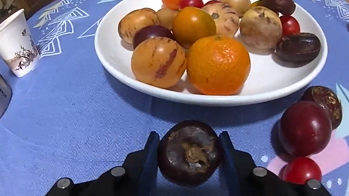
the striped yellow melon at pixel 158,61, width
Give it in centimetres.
3.7 centimetres

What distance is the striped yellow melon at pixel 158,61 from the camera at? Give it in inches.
4.4 inches

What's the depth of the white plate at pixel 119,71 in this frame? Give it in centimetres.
13.1 centimetres

